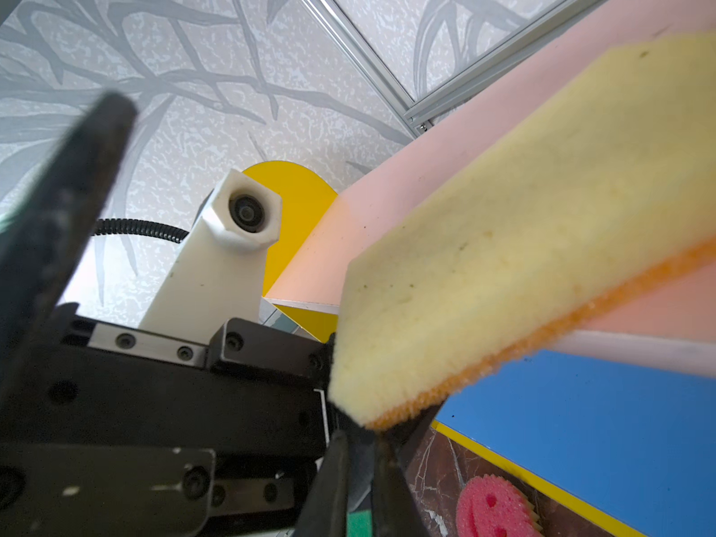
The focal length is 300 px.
Prompt: What is the depth value of the surface at (x=206, y=473)?
Response: 9 cm.

Prompt: How far away from the viewer does the surface at (x=185, y=188) sit?
Response: 56 cm.

Prompt: Taking depth into account, what's the distance between the surface at (x=48, y=502) and the surface at (x=206, y=473)?
Response: 3 cm.

